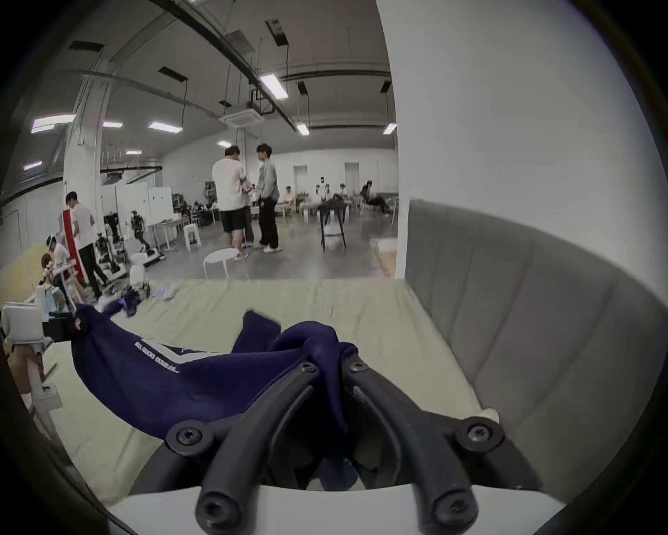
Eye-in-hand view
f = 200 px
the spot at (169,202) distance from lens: 449.6 cm.
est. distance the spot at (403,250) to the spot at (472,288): 85.5 cm.
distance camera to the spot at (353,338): 53.9 cm.
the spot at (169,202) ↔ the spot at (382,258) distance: 632.7 cm.
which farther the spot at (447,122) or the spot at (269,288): The spot at (269,288).
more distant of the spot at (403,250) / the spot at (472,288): The spot at (403,250).
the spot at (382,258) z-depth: 247.9 cm.
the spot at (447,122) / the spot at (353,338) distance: 76.8 cm.
